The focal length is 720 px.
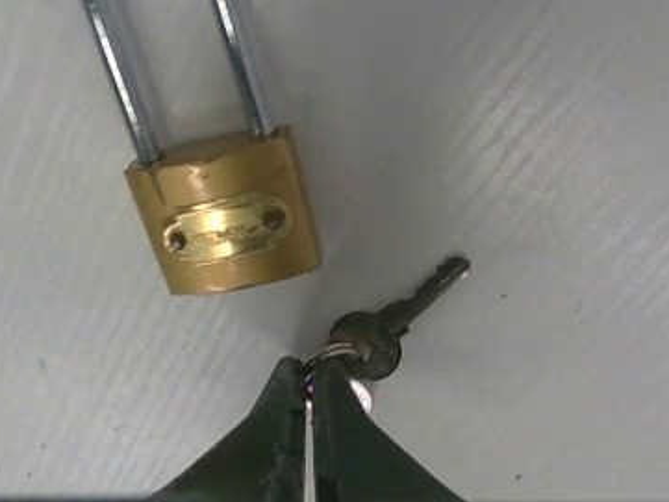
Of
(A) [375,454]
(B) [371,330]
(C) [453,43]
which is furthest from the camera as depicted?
(B) [371,330]

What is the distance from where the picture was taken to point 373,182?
0.13m

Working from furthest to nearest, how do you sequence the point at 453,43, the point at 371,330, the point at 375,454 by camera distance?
1. the point at 371,330
2. the point at 453,43
3. the point at 375,454

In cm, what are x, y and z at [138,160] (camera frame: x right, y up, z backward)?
(-3.5, 1.6, -12.9)

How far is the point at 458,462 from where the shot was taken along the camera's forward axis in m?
0.17

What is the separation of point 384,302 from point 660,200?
0.06 metres

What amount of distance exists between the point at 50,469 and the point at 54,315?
0.150 ft

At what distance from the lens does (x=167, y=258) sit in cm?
13.1

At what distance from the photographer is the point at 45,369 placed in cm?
15.8

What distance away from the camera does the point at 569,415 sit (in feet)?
0.52

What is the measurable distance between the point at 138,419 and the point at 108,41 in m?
0.09

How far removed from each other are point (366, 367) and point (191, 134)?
5.8 centimetres

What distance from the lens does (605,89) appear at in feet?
0.41

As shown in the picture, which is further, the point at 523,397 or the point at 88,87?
the point at 523,397

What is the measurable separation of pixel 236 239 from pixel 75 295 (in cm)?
4.4

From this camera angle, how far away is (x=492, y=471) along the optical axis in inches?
6.51

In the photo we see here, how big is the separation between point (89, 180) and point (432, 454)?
0.314 ft

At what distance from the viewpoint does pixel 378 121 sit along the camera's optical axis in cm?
12.9

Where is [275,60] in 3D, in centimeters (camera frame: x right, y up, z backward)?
(-1.0, 3.2, -12.5)

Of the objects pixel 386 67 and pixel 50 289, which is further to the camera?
pixel 50 289

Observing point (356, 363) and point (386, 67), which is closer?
point (386, 67)

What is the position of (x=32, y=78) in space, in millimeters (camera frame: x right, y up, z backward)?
(-54, 31, -128)

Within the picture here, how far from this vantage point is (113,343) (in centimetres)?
15.3
